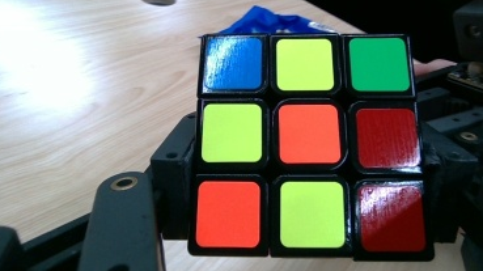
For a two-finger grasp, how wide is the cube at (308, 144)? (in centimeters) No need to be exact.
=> About 6 centimeters.
